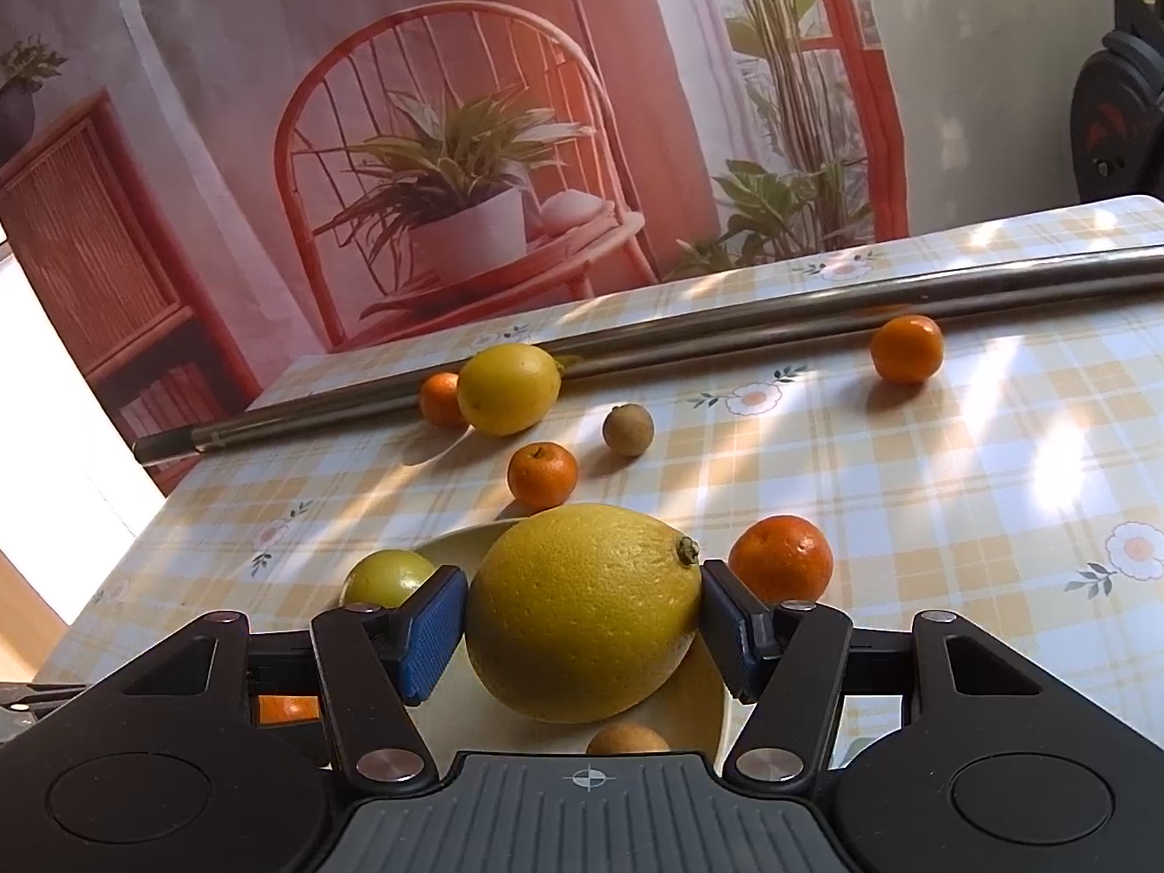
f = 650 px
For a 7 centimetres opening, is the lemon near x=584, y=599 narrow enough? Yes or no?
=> yes
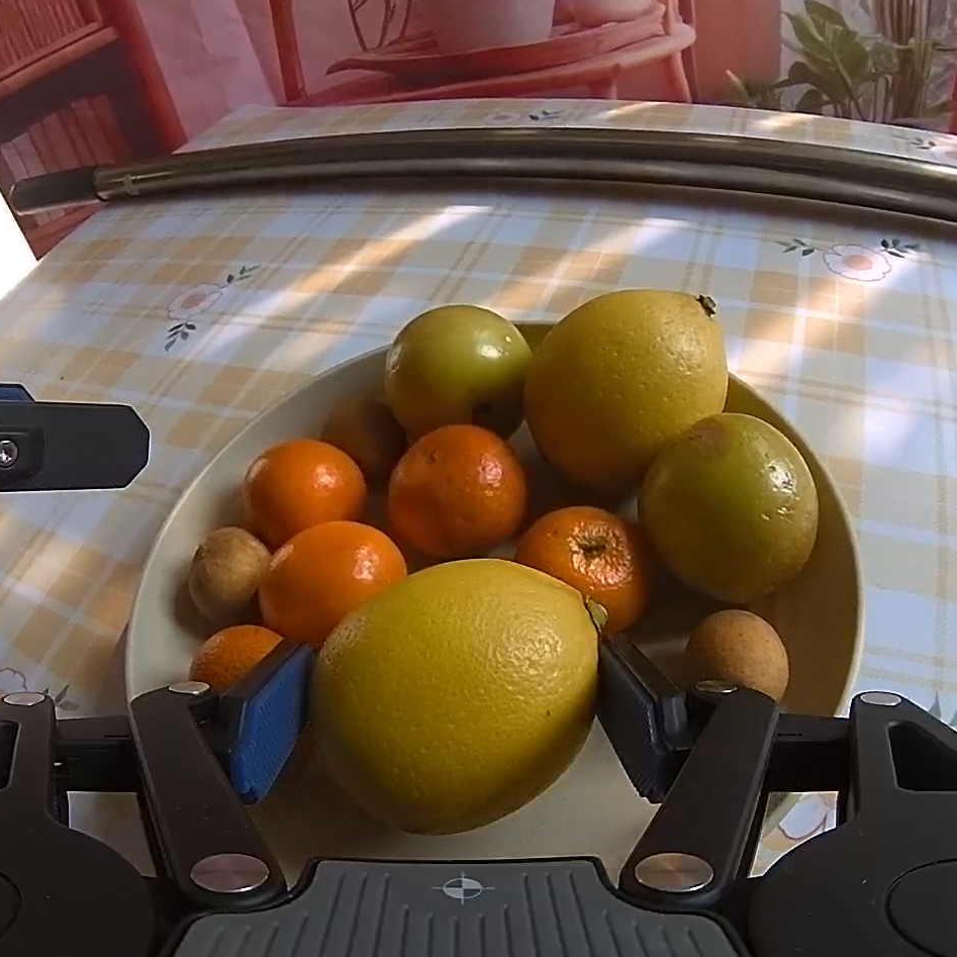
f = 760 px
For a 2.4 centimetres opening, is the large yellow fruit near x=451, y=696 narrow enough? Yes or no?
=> no
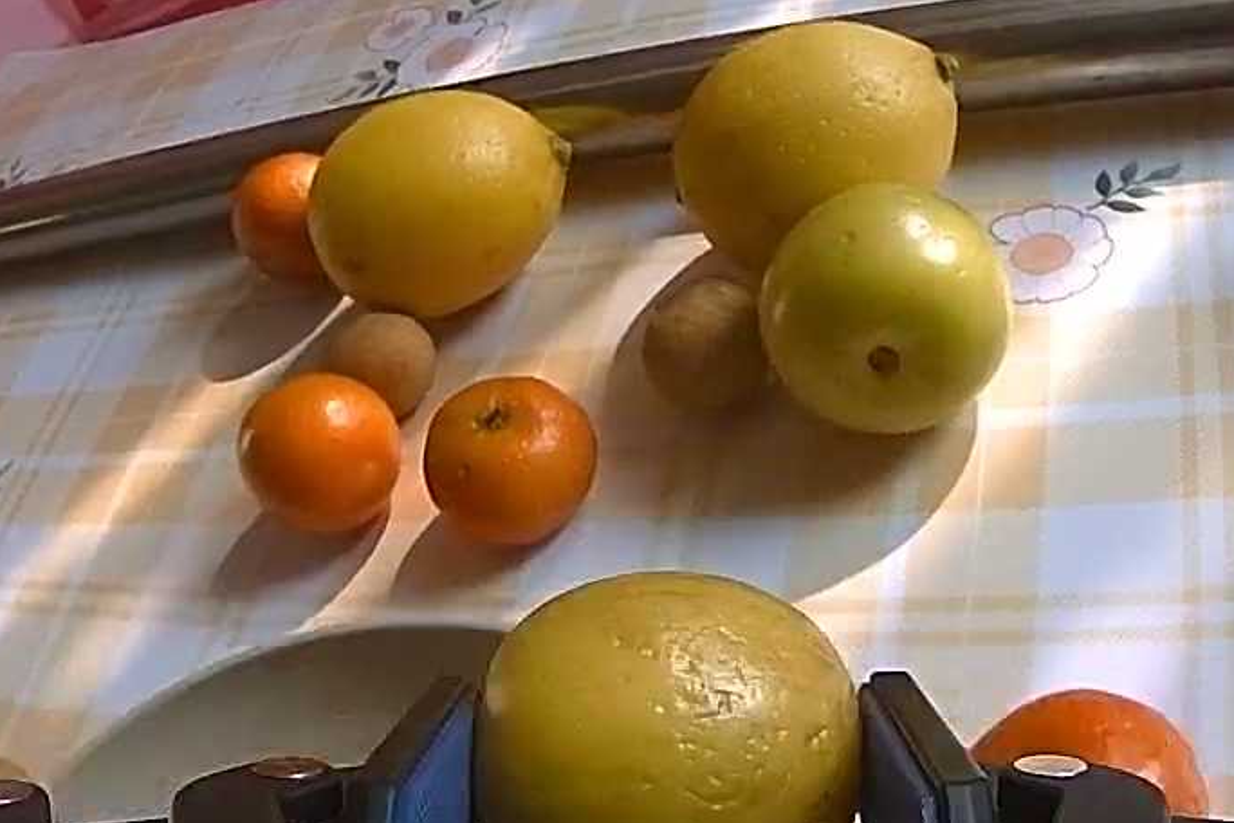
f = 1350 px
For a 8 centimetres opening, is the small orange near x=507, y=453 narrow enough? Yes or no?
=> yes
